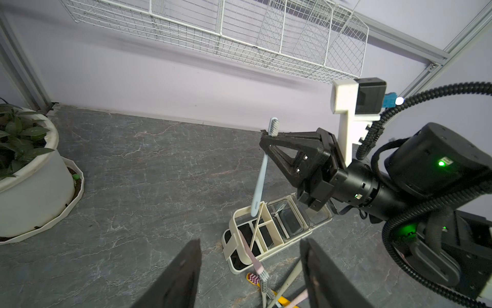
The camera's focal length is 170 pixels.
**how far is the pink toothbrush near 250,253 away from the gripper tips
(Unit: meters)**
0.194m.

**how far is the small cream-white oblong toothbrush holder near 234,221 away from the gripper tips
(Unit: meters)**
0.214m.

